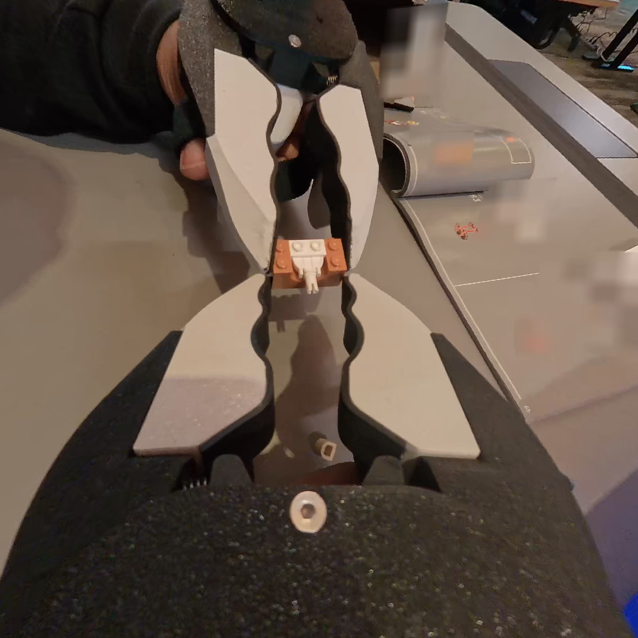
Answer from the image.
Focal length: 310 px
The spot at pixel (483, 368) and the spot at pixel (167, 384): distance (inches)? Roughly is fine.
It comes to 7 inches.

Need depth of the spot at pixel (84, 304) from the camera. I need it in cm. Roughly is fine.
Maybe 17 centimeters.

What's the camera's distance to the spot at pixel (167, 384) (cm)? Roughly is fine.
The camera is 8 centimeters from the spot at pixel (167, 384).

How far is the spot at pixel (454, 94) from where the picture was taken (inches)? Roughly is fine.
The spot at pixel (454, 94) sits about 15 inches away.

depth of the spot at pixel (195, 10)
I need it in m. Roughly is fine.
0.12 meters from the camera.

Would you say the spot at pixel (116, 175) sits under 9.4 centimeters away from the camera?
No

